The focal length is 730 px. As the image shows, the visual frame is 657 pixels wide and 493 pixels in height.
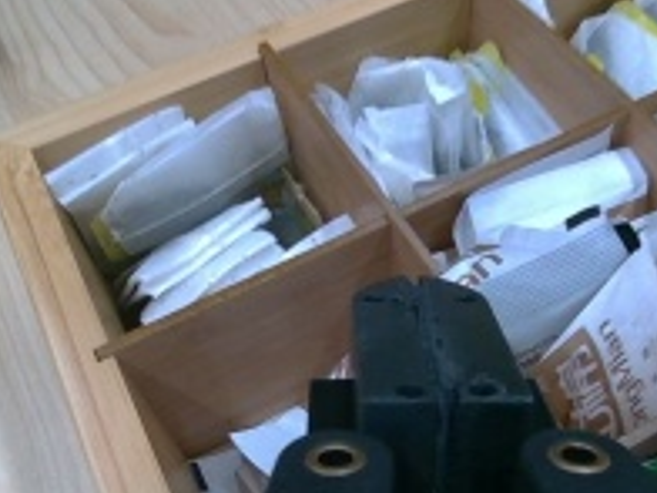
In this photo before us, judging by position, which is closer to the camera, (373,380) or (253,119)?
(373,380)

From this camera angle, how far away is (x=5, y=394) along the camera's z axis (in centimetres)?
23.4

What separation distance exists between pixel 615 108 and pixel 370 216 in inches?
2.72

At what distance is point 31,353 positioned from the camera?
0.242 m

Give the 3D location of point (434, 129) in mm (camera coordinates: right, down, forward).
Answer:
(30, -33, 207)

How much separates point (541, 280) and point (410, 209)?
3.4 centimetres

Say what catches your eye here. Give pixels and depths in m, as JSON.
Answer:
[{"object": "white sachet", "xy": [584, 313], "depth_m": 0.166}]

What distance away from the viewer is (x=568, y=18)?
0.252 metres

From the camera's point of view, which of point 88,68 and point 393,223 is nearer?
point 393,223

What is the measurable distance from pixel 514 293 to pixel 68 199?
0.367 feet

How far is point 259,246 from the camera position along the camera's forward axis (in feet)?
0.622

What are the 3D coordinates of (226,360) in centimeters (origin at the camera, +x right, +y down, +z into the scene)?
(-2.4, 2.7, 17.5)

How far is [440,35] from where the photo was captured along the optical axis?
230 millimetres

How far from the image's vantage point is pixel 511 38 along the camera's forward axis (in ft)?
0.711

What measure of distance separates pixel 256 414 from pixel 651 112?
0.131 m

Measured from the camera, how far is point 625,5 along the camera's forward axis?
248 mm

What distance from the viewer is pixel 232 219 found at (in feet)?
0.649

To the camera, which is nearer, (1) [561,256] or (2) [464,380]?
(2) [464,380]
